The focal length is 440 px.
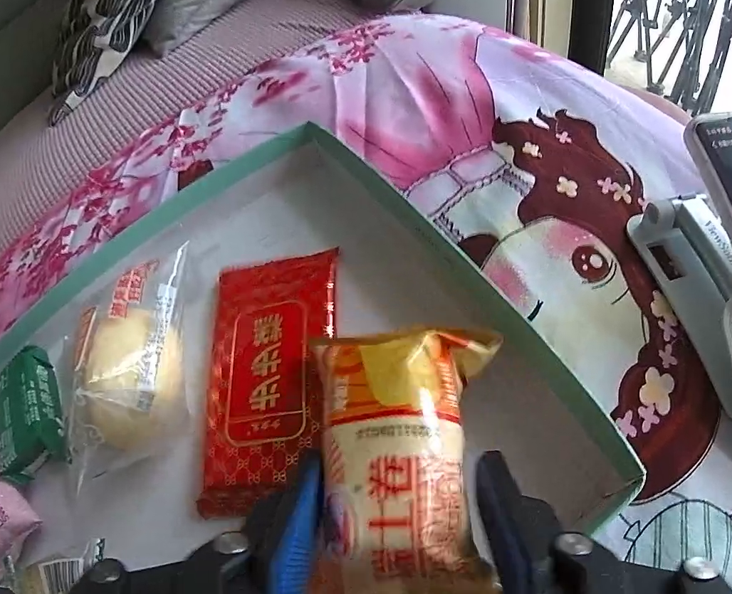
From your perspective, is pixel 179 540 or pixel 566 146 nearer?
pixel 179 540

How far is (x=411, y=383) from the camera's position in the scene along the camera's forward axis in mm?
114

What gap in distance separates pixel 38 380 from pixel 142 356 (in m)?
0.103

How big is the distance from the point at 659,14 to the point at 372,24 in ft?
3.373

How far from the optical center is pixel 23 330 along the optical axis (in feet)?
0.666

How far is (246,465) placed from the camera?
14.2 cm

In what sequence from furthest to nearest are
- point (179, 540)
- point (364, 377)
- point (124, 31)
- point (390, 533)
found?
1. point (124, 31)
2. point (179, 540)
3. point (364, 377)
4. point (390, 533)

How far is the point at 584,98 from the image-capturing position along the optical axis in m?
0.243

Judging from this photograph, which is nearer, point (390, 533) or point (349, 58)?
point (390, 533)

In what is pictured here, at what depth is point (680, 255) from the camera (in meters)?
0.166

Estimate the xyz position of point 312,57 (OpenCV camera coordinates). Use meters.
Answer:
(-0.048, -0.205, 0.332)

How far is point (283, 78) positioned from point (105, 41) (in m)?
0.278

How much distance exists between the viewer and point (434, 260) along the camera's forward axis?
6.85 inches

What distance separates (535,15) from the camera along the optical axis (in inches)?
28.12

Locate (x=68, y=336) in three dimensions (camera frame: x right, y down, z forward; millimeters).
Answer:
(-178, 18, 217)

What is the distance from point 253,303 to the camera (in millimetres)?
186

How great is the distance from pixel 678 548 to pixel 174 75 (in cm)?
52.7

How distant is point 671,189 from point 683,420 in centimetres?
13.3

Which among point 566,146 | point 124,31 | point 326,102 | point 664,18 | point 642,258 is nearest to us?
point 642,258

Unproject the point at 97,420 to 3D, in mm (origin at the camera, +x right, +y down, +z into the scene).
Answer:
(-98, 41, 132)

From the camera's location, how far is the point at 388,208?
0.192m

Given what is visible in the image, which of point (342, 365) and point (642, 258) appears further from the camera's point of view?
point (642, 258)

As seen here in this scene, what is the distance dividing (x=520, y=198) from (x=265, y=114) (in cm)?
20.0
